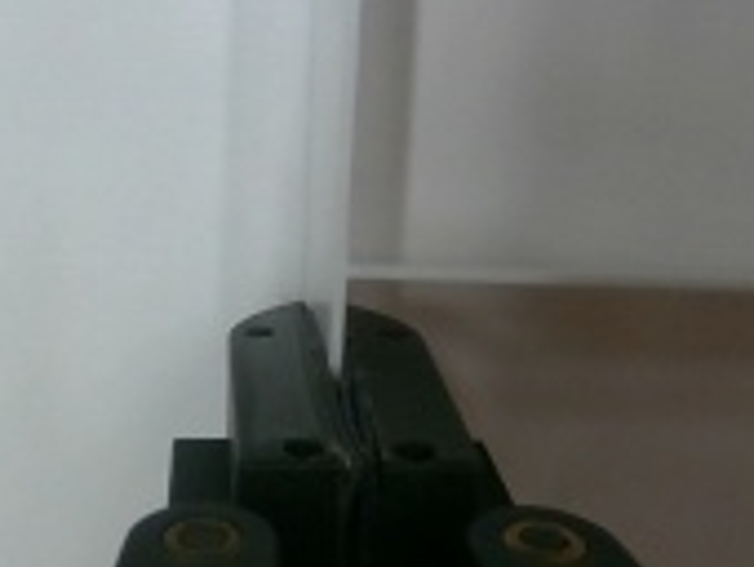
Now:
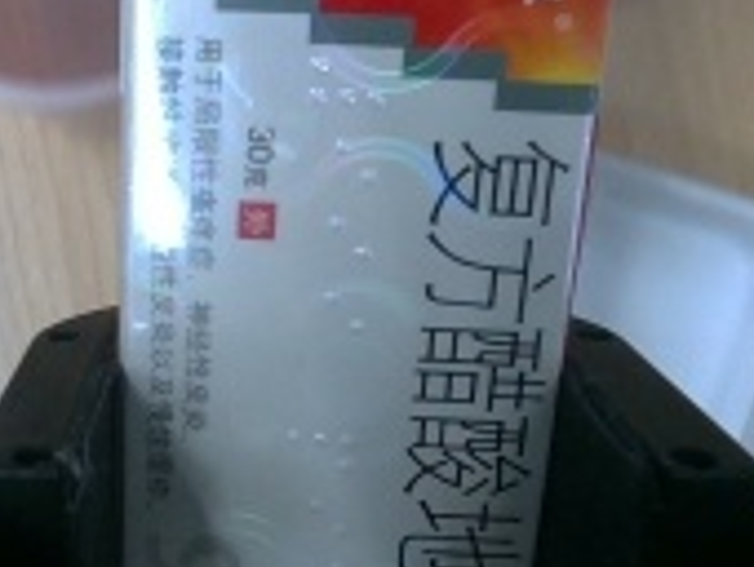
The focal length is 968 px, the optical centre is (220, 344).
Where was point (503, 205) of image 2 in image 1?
moved
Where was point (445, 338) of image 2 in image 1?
moved
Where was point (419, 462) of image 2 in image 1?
out of view
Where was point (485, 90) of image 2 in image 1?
out of view
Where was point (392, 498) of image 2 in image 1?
out of view
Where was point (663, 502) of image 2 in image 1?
on the gripper
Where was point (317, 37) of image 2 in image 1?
out of view
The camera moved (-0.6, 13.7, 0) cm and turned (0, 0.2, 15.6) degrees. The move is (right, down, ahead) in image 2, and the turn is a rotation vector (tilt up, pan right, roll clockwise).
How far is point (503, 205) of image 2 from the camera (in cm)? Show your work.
Match in image 1: it moved, so can't triangulate
Depth ≈ 7.2 cm
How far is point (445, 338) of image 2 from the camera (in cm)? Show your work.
Match in image 1: it moved, so can't triangulate
Depth ≈ 7.5 cm
